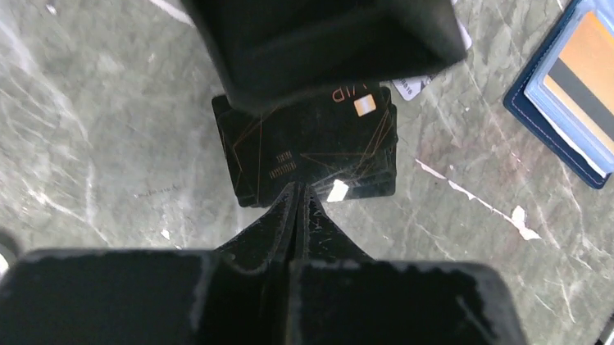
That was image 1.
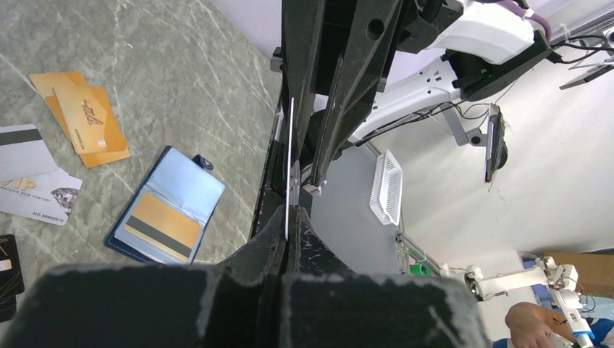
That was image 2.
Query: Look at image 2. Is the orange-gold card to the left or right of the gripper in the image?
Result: left
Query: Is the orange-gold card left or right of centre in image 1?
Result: right
